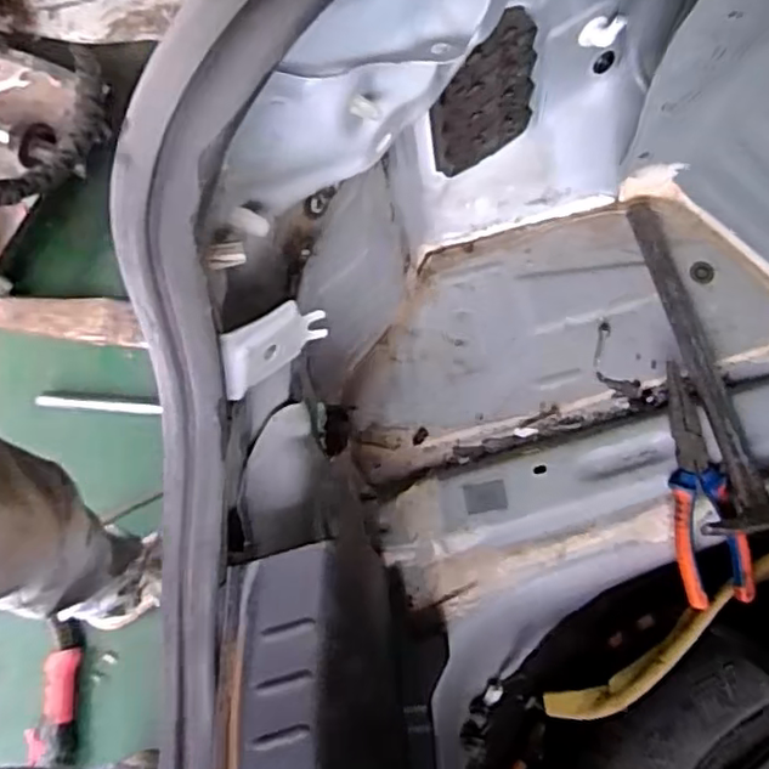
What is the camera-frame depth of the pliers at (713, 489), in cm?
63.2
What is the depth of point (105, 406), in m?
1.168
